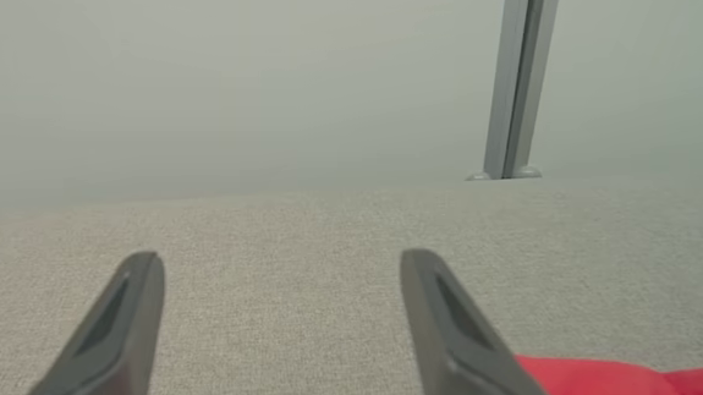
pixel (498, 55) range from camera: 31.0 inches
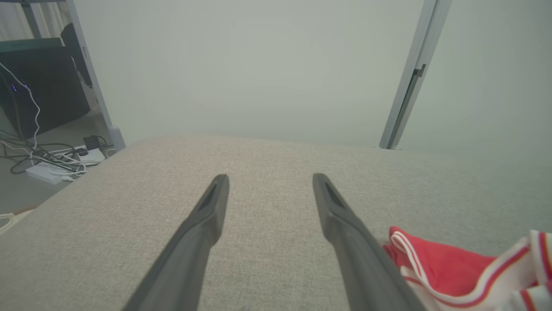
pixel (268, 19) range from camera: 22.1 inches
